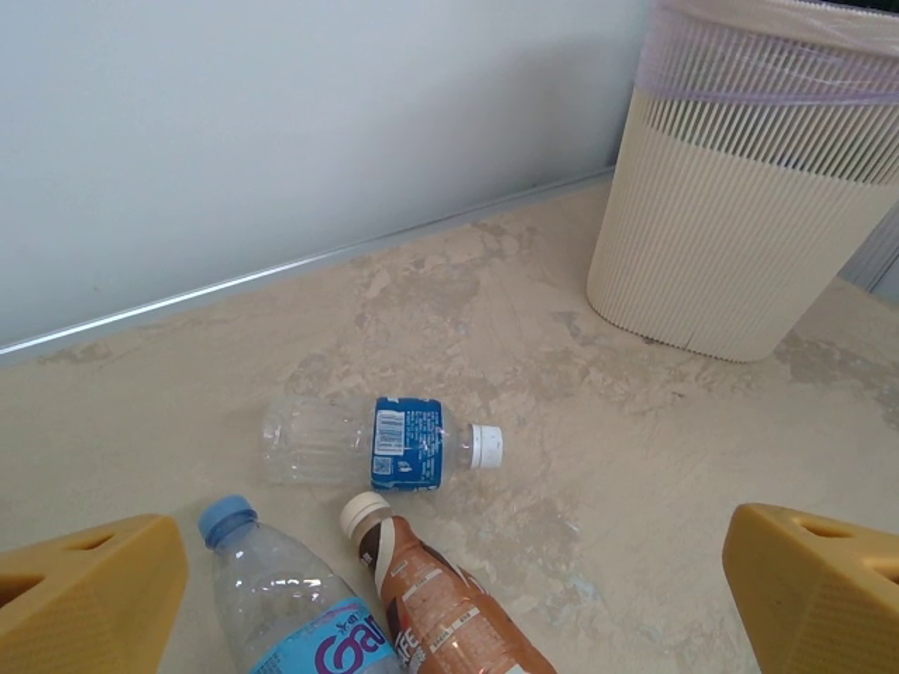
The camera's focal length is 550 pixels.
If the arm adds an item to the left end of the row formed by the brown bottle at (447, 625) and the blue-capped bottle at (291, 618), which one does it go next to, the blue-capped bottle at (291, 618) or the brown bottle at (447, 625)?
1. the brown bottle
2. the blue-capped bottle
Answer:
2. the blue-capped bottle
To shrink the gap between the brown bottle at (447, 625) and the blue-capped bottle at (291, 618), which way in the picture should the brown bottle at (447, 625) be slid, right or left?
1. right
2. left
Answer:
2. left
